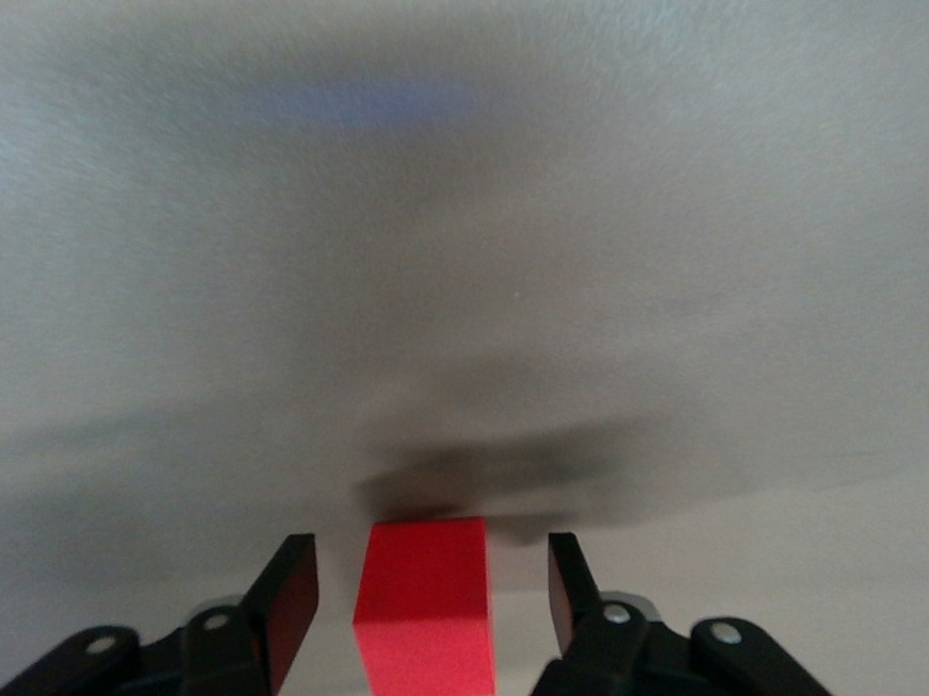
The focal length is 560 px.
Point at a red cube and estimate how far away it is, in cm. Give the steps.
Location: (424, 602)
Edge pixels: (354, 613), (490, 606)
Size in the image = sqrt((490 - 354)^2 + (613 - 606)^2) = 136 px
True size ≈ 3.5 cm
Depth = focal length * true size / size in the image = 560 * 3.5 / 136 = 14.4 cm
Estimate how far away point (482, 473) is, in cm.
15.9
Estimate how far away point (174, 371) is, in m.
0.144
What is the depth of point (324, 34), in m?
0.107
